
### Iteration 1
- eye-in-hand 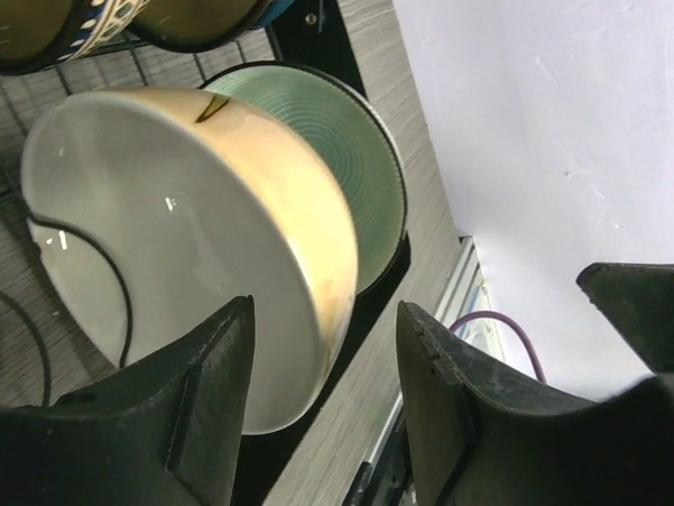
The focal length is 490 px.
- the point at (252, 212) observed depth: 11.1 cm.
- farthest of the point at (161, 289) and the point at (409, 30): The point at (409, 30).
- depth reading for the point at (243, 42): 28.8 cm.
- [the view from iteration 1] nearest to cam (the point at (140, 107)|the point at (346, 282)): The point at (140, 107).

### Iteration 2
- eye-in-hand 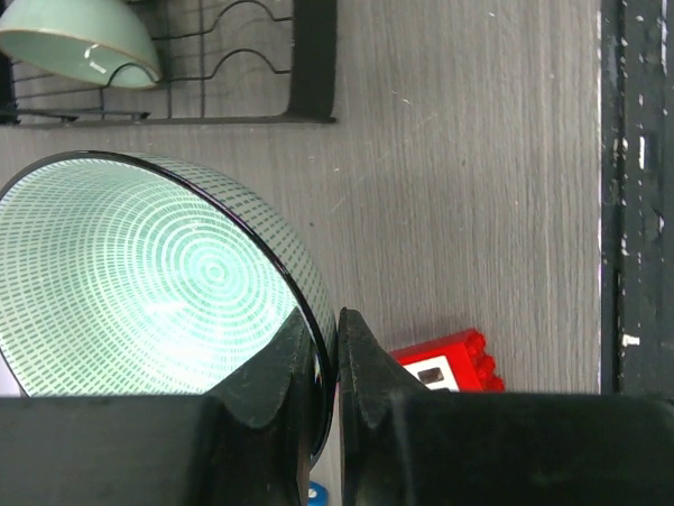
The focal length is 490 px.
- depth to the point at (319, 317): 11.5 cm.
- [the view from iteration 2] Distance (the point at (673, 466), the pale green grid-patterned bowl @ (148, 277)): 16.6 cm.

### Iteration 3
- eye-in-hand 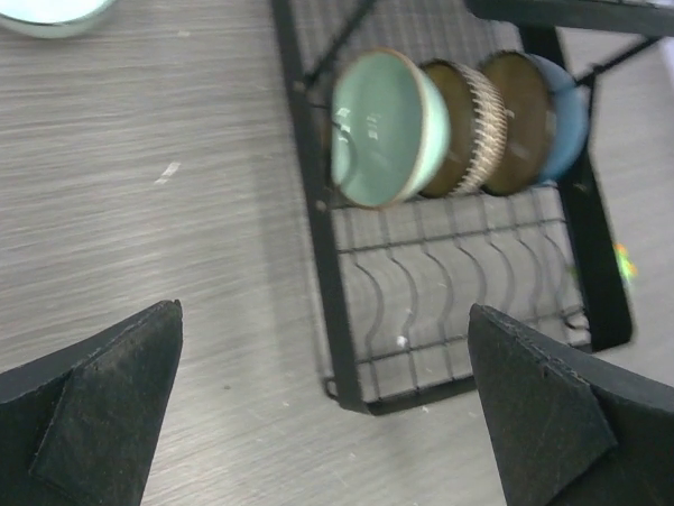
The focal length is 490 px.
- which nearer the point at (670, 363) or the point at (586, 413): The point at (586, 413).
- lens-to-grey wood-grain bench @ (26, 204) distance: 33.5 cm.

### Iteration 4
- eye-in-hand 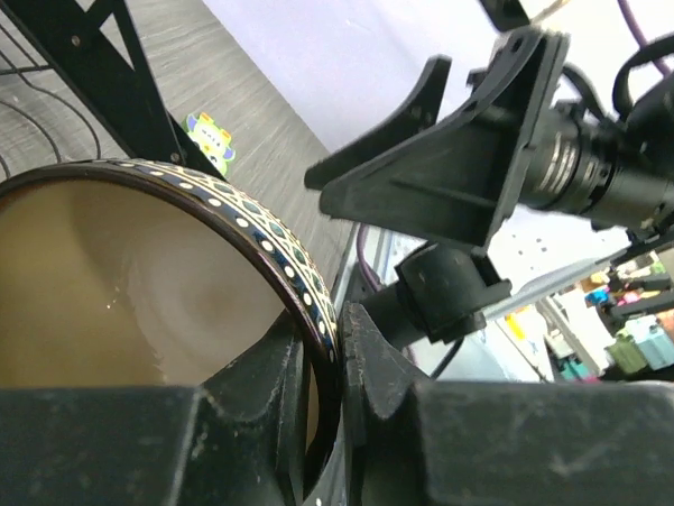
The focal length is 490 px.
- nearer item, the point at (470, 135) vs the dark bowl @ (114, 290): The dark bowl @ (114, 290).
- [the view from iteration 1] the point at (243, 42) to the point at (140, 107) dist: 19.8 cm.
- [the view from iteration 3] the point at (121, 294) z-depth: 34.9 cm.
